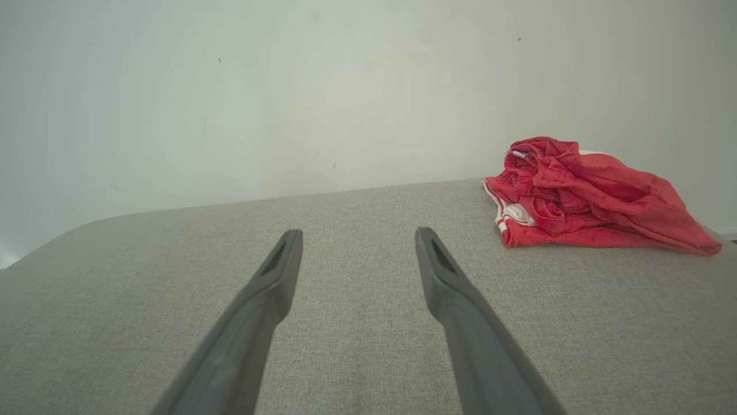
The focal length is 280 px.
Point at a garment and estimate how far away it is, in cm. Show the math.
Pixel: (581, 196)
Edges: (600, 246), (604, 154)
Apparent span = sqrt((604 - 600)^2 + (246 - 154)^2) = 92 px
Real span: about 9.4 cm
Distance = focal length * real span / apparent span = 280 * 9.4 / 92 = 28.6 cm
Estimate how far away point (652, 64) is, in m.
0.501
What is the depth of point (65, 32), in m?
0.548
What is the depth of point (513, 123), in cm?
57.3
